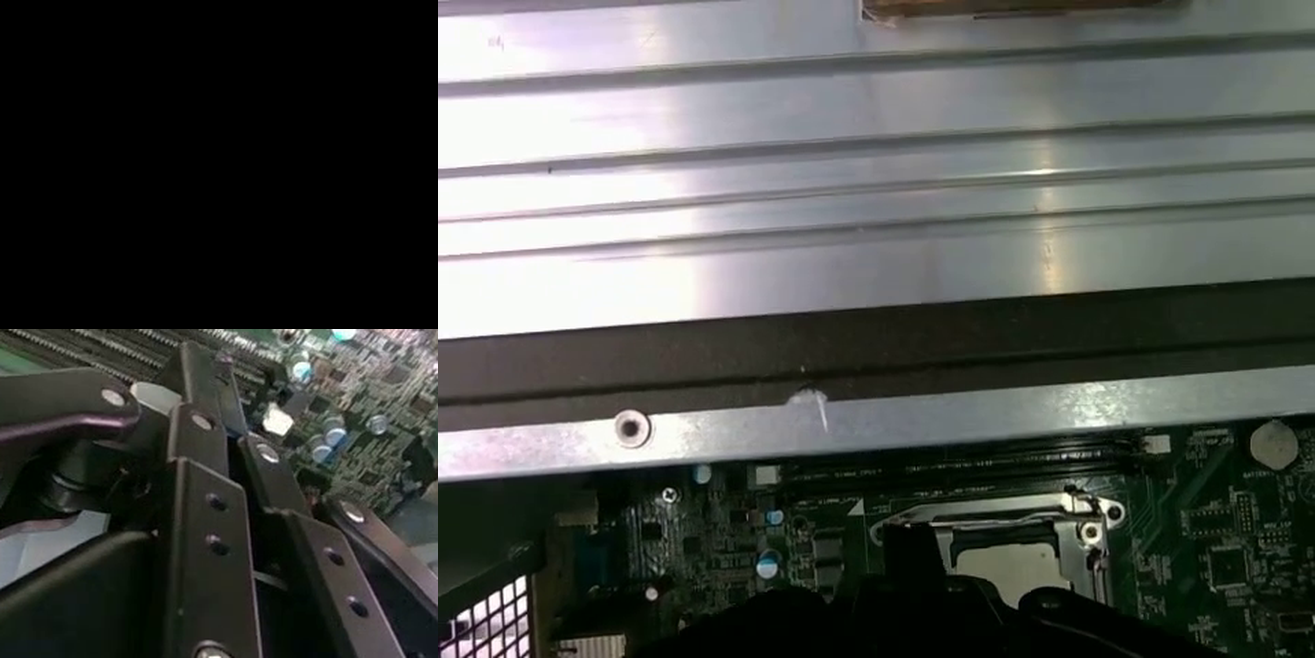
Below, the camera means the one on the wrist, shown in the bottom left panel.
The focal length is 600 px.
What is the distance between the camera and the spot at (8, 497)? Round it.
10 centimeters
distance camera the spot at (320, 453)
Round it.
23 centimeters
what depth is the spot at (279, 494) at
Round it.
12 centimeters
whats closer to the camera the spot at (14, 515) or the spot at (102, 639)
The spot at (102, 639)
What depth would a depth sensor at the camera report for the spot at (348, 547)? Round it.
10 centimeters
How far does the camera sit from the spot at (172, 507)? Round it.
9 centimeters
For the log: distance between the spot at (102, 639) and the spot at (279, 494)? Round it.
5 centimeters
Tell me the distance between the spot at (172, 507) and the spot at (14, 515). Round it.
3 centimeters
